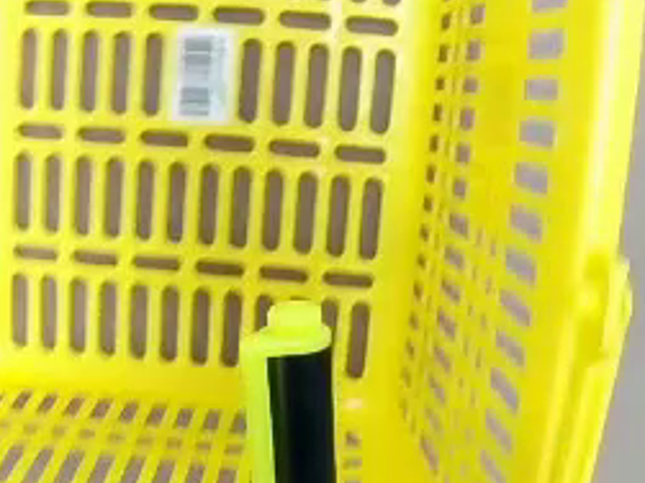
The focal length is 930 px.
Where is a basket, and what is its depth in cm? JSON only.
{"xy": [101, 32], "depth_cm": 37.5}
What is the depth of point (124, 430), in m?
0.379
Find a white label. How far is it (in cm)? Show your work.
Location: (204, 50)
Opposite edges: (200, 122), (205, 30)
Size in the image = √((205 − 200)² + (122 − 30)²) = 92 px
Real size ≈ 3.9 cm
Depth = focal length × real size ÷ size in the image = 930 × 3.9 ÷ 92 = 39.4 cm
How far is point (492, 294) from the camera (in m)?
0.272
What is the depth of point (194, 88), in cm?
37.9
